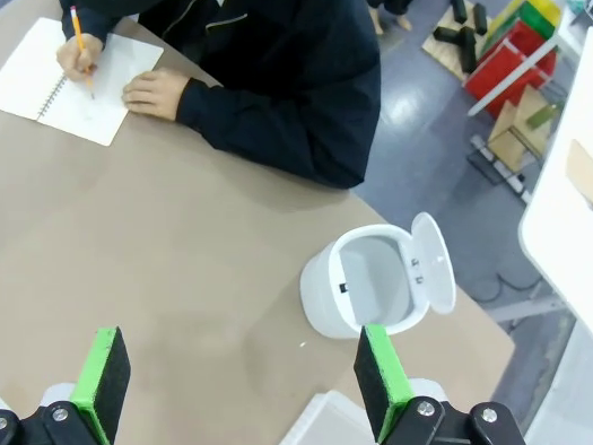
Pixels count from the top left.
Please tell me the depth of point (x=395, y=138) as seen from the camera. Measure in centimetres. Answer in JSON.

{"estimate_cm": 184.7}

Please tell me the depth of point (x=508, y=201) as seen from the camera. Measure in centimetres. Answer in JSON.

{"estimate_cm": 192.4}

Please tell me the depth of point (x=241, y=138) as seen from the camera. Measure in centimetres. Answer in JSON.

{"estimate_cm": 58.2}

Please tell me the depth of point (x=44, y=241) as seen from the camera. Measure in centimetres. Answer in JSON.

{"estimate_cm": 51.8}

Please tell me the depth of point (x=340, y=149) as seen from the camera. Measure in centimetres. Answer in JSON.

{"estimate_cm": 57.8}

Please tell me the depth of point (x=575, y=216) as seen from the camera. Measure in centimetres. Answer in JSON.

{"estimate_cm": 80.7}

